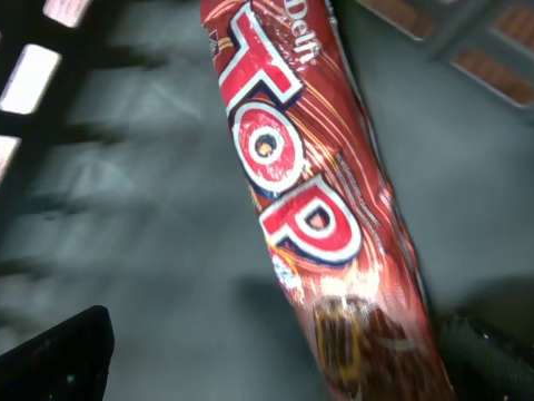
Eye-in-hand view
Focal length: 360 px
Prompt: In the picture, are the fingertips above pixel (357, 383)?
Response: Yes.

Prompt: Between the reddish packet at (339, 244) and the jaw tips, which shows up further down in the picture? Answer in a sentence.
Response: In the picture, the jaw tips appear further down.

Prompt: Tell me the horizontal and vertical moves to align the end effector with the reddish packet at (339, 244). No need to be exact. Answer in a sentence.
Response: It needs 1 in right and 0 in up.

